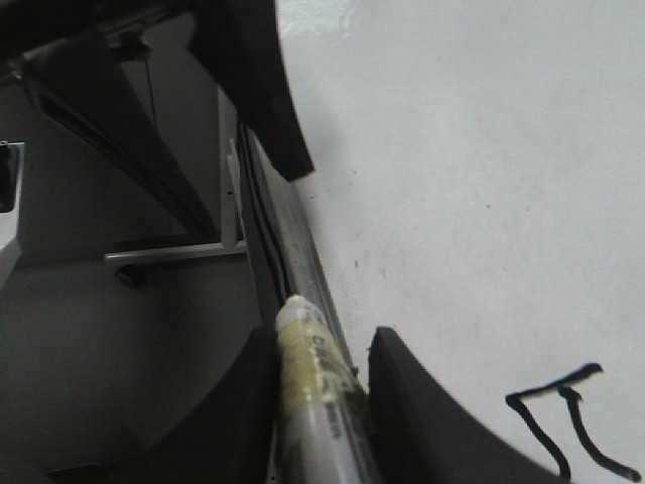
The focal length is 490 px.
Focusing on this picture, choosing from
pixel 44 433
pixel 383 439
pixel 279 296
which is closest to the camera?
pixel 383 439

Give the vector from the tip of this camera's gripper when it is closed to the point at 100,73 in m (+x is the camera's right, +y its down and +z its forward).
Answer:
(-0.065, -0.077, 0.024)

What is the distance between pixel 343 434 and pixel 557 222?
0.177 metres

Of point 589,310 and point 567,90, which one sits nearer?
point 589,310

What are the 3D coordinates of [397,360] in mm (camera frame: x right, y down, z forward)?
(14, 25, 96)

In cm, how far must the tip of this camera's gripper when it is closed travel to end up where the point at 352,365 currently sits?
13.7

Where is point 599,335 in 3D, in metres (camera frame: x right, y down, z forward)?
(0.107, 0.040, 0.194)

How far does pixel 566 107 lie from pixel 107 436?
1.163 meters

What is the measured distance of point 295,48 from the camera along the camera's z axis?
0.401 meters

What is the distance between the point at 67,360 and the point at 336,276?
45.66 inches

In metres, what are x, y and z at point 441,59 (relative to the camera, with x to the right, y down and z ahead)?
(0.070, -0.104, 0.300)

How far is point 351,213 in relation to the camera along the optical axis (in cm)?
29.4

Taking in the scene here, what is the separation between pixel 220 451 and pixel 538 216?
0.647 feet

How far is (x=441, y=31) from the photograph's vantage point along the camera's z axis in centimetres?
31.0

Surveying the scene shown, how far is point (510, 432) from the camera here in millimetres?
199

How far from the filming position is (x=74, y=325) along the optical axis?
125.6cm

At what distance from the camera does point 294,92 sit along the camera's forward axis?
1.239 feet

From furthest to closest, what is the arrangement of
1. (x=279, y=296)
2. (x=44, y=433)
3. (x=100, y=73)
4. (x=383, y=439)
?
(x=44, y=433) → (x=279, y=296) → (x=100, y=73) → (x=383, y=439)

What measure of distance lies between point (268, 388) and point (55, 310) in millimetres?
1384

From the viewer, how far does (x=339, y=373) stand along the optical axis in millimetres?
92

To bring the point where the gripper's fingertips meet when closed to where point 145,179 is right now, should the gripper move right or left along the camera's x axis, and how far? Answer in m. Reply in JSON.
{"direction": "left", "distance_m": 0.057}

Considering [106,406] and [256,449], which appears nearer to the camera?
[256,449]

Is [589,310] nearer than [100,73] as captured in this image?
No

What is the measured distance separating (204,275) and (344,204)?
42.12 inches

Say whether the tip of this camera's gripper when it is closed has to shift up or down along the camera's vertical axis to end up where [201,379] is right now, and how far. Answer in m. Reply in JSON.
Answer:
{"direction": "down", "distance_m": 0.314}

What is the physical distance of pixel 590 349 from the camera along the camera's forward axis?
0.195m

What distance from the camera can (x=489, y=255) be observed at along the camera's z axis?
9.29 inches
